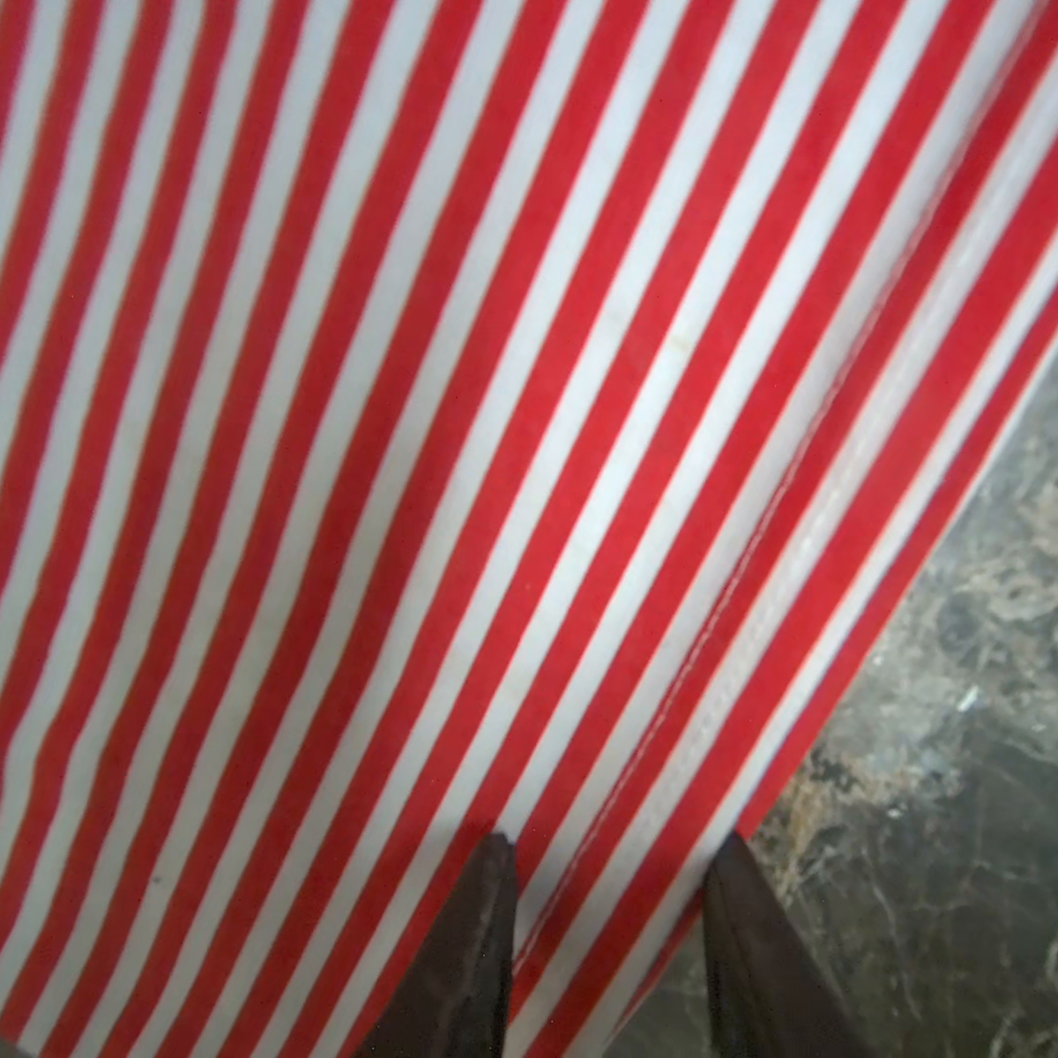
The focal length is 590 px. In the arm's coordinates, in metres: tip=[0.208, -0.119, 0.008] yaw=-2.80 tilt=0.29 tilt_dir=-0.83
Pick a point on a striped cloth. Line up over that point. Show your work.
Striped cloth: pixel (401, 391)
Going straight down, the gripper lands at: (604, 869)
Offset right in the image ≈ -0.028 m
Offset up in the image ≈ 0.070 m
Image right, in the arm's axes = (cos(yaw), sin(yaw)) = (cos(-2.80), sin(-2.80)) = (-0.942, -0.335)
Image up, in the arm's axes = (-sin(yaw), cos(yaw)) = (0.335, -0.942)
Move = offset right × image right + offset up × image up = -0.028 × (-0.942, -0.335) + 0.070 × (0.335, -0.942) = (0.050, -0.057) m
Target = tip + move = (0.208, -0.119) + (0.050, -0.057) = (0.258, -0.176) m
Length of the move = √(0.050² + (-0.057)²) = 0.076 m
Already lined up (within 0.02 m)? 0.076 ≥ 0.02, so no
